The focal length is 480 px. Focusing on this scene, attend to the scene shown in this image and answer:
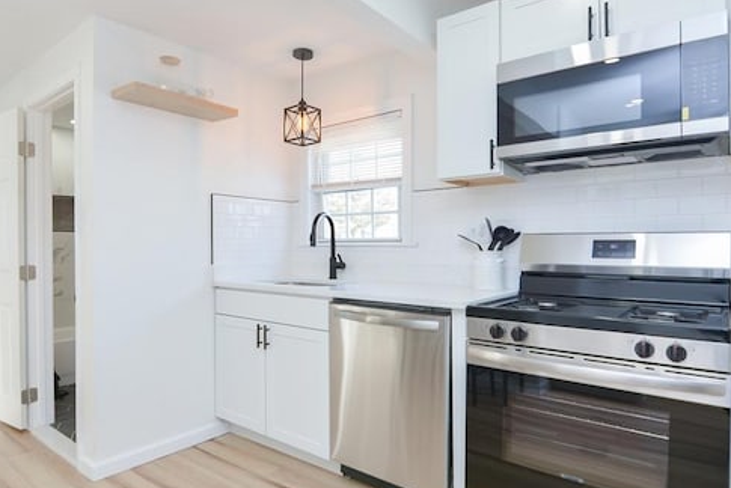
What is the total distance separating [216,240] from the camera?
306 centimetres

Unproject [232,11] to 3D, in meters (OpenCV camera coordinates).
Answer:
(-0.69, -1.21, 2.47)

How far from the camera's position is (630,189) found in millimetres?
2261

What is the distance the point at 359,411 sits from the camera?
232 centimetres

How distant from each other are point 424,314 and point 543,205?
0.92 metres

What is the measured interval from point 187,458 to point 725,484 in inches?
98.3

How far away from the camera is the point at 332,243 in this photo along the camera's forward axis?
3.18 metres

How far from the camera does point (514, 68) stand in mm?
2173

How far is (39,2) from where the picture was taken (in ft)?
7.67

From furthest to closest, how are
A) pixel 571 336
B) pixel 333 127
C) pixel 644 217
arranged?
1. pixel 333 127
2. pixel 644 217
3. pixel 571 336

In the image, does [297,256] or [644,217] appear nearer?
[644,217]

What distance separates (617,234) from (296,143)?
191cm

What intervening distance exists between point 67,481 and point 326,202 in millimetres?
2273

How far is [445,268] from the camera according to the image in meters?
2.85

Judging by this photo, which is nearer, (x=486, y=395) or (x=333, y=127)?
(x=486, y=395)

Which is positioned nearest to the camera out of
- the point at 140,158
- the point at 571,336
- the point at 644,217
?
the point at 571,336

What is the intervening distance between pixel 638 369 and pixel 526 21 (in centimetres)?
154

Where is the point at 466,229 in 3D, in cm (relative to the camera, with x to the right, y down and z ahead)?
(57, -8, 276)

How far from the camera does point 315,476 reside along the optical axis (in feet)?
8.30

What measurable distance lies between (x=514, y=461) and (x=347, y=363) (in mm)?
872

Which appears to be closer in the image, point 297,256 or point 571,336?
point 571,336

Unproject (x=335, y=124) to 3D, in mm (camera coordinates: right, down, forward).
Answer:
(-216, -842, 3361)

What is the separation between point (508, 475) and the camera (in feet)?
6.07
